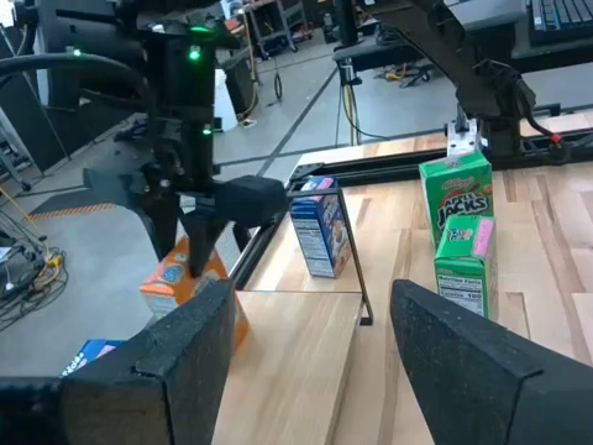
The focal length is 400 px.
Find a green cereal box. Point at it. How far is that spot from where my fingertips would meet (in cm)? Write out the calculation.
Where the fingertips would meet: pixel (314, 296), depth ~ 11.0 cm
Green cereal box: pixel (456, 174), depth ~ 45.7 cm
Forward = object depth - fingertip depth = 45.7 - 11.0 = 34.7 cm
Right of the fingertips ~ 19.5 cm
Down from the fingertips ~ -7.8 cm
Straight-line distance = sqrt(forward**2 + right**2 + down**2) = sqrt(34.7**2 + 19.5**2 + (-7.8)**2) = 40.6 cm
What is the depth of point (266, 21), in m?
5.769
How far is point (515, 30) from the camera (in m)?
0.944
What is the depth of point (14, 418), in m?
0.036
